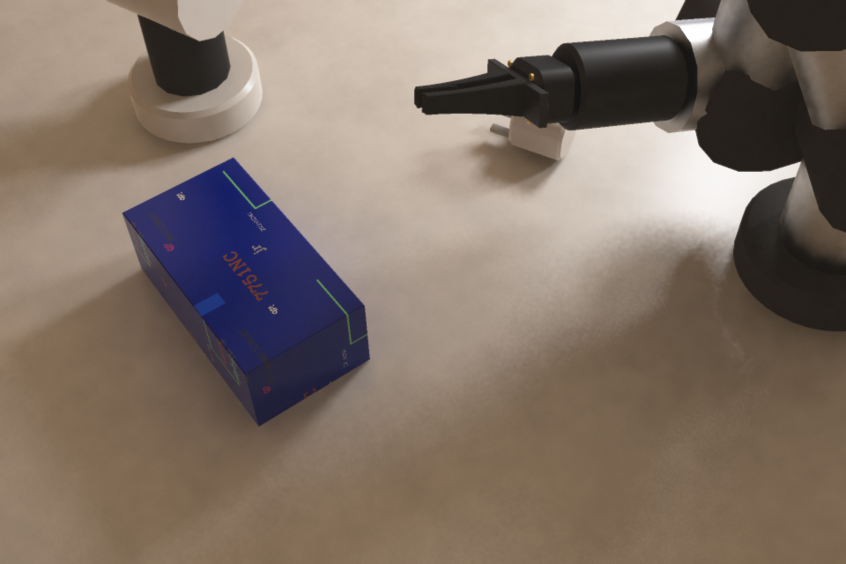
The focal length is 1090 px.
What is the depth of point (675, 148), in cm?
90.1
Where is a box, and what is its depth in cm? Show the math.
Location: (249, 289)
Opposite edges: (177, 185), (326, 385)
Apparent span = √((326 − 177)² + (385 − 185)²) = 249 px
Real span ≈ 18.4 cm
Distance = focal length × real span ÷ apparent span = 1090 × 18.4 ÷ 249 = 80.5 cm
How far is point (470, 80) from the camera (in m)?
0.702
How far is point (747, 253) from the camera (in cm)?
79.1
